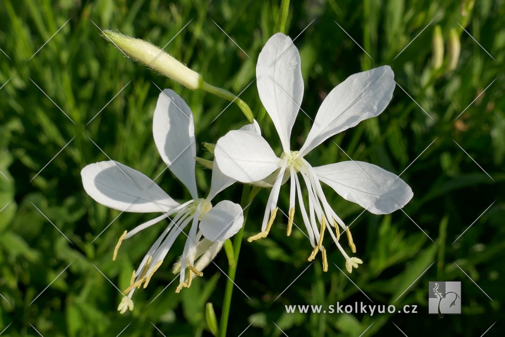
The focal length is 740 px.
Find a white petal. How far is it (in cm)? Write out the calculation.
Pixel: (280, 83)
Opposite edges: (277, 33), (285, 151)
Span in the image = sqrt((285 - 277)^2 + (151 - 33)^2) = 118 px
True span ≈ 2.0 cm
Depth = focal length * true span / span in the image = 740 * 2.0 / 118 = 12.5 cm
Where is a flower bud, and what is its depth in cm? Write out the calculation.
Pixel: (154, 59)
Opposite edges: (103, 31), (200, 84)
Span in the image = sqrt((200 - 103)^2 + (84 - 31)^2) = 111 px
True span ≈ 1.8 cm
Depth = focal length * true span / span in the image = 740 * 1.8 / 111 = 12.0 cm
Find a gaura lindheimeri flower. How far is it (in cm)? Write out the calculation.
Pixel: (326, 124)
Opposite edges: (271, 37), (356, 266)
Span in the image = sqrt((356 - 271)^2 + (266 - 37)^2) = 244 px
True span ≈ 4.1 cm
Depth = focal length * true span / span in the image = 740 * 4.1 / 244 = 12.4 cm
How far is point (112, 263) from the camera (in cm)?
18.5
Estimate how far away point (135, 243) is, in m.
0.189
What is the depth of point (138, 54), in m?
0.120
